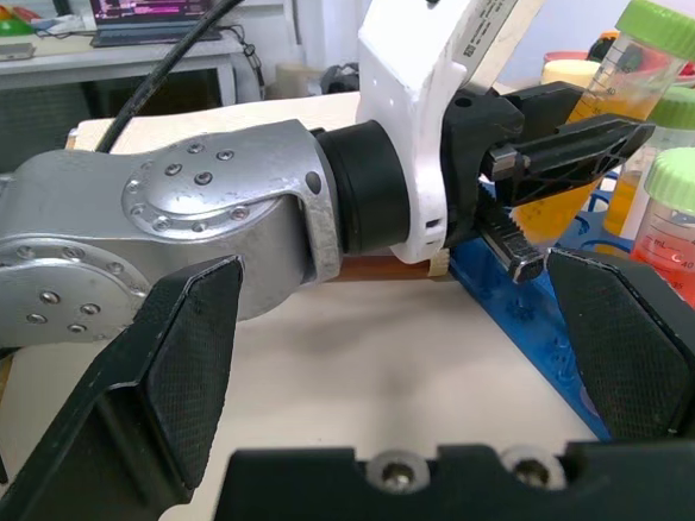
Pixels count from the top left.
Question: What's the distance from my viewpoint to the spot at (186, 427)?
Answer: 71 millimeters.

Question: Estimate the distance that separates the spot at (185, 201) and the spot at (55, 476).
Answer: 93 millimeters.

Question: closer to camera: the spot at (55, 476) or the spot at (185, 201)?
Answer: The spot at (55, 476).

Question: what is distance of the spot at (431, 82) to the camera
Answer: 129 millimeters.

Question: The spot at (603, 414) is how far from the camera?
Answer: 83 millimeters.

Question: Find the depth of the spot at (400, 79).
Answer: 136 millimeters.

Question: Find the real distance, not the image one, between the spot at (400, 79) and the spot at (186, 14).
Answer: 1302 millimeters.

